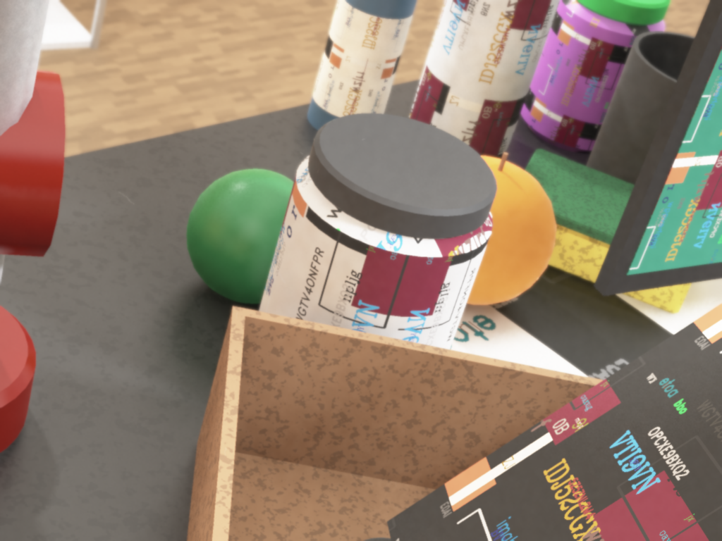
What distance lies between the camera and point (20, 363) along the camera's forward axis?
2.142 ft

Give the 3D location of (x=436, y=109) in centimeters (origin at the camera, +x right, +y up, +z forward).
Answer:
(4.6, 9.9, 96.8)

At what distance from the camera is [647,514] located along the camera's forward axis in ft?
1.613

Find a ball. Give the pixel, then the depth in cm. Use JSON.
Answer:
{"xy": [238, 232], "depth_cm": 74.9}

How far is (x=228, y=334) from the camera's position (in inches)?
25.55

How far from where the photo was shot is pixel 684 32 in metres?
2.961

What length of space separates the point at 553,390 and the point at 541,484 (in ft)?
0.433

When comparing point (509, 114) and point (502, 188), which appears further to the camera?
point (509, 114)

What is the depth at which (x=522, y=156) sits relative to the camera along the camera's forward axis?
100.5cm

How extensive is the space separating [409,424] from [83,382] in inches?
5.83

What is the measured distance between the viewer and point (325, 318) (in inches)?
26.59

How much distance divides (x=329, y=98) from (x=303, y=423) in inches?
12.48

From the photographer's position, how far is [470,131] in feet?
3.171

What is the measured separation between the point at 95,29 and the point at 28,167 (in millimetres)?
1750

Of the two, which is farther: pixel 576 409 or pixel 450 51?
pixel 450 51

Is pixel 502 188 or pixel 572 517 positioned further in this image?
pixel 502 188

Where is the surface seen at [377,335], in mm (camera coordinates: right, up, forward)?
(7, -27, 664)

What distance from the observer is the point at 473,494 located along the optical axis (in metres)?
0.570
